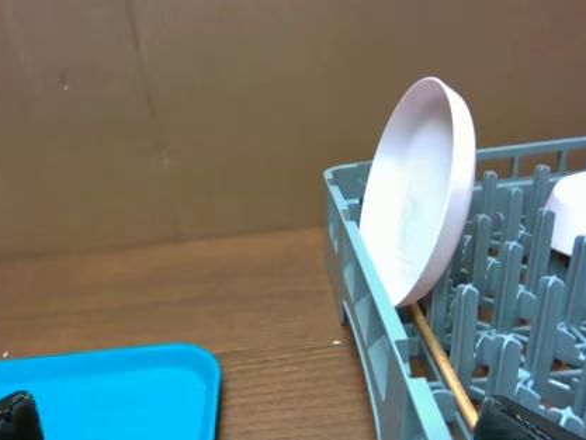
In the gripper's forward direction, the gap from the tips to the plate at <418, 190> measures 11.7 in.
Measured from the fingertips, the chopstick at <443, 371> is 10.1 in away.
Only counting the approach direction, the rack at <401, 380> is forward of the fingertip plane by 3.9 in.
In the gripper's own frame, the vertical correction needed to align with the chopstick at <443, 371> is 5.3 in down.
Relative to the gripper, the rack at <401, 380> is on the right.
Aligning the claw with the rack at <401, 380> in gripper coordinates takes 2.7 in to the right and 2.9 in down.
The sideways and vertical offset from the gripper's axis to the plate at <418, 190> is 5.3 in to the right and 1.6 in down.
